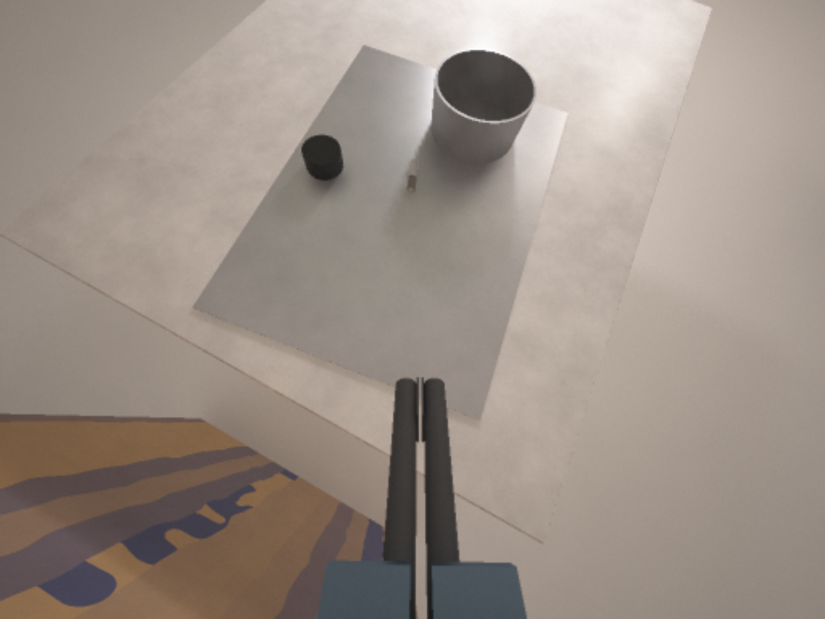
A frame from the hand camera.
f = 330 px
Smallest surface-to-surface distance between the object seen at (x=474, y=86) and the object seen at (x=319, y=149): 0.124 meters
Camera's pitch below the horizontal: 71 degrees
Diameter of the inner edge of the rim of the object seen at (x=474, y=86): 0.117 meters
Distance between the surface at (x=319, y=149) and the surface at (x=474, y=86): 0.234 meters
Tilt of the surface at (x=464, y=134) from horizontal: 87 degrees
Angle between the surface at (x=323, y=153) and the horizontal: 0 degrees
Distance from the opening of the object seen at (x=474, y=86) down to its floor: 0.059 meters
